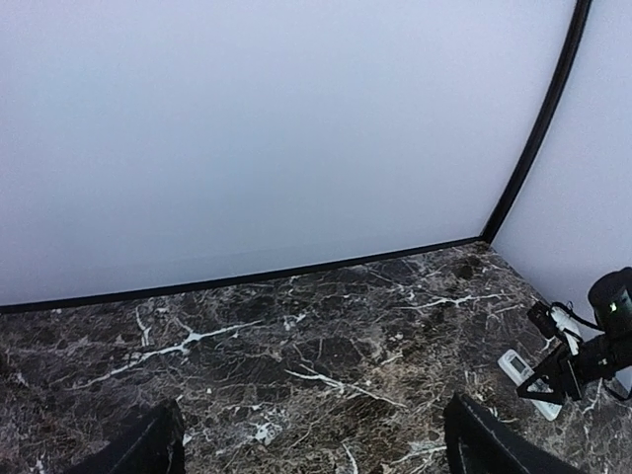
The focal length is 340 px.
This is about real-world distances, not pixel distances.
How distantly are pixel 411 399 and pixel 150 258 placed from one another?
16.78 inches

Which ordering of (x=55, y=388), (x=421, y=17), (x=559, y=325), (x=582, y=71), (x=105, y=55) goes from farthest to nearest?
(x=582, y=71), (x=421, y=17), (x=559, y=325), (x=55, y=388), (x=105, y=55)

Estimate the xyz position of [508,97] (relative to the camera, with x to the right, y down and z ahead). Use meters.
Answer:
(0.427, -0.301, 0.594)

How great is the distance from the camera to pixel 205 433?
328 millimetres

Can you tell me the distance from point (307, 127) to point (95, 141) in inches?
11.15

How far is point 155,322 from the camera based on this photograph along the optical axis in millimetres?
435

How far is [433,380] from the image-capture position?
44.6cm

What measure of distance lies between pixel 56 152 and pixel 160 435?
392 mm

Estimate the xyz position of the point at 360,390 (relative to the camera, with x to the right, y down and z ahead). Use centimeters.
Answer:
(7.0, 20.2, 41.6)

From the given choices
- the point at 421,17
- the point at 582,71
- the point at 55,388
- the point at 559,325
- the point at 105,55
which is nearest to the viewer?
the point at 105,55

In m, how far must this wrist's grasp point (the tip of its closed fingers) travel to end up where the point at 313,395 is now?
0.339

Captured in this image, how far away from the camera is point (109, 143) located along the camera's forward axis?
1.145ft

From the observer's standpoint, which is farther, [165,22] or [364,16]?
[364,16]

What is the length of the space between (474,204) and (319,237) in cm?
43.7

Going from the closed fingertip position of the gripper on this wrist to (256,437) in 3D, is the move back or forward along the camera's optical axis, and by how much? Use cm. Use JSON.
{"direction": "forward", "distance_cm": 24.5}

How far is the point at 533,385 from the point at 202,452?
0.454m

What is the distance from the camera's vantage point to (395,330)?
518mm

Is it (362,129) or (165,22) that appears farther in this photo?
(362,129)

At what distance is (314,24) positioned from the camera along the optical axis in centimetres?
36.9

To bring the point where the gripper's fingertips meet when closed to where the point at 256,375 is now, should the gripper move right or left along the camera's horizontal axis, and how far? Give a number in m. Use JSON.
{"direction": "left", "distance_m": 0.069}

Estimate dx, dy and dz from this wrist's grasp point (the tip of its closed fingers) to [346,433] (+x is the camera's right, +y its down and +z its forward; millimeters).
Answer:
(44, 181, 270)

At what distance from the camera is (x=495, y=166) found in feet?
2.356

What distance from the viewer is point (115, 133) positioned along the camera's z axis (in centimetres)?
34.6

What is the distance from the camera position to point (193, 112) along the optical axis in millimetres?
376

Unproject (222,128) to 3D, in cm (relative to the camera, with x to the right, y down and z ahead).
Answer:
(-10.9, -13.9, 40.7)

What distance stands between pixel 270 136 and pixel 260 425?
36.6cm

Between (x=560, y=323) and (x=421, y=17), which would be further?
(x=421, y=17)
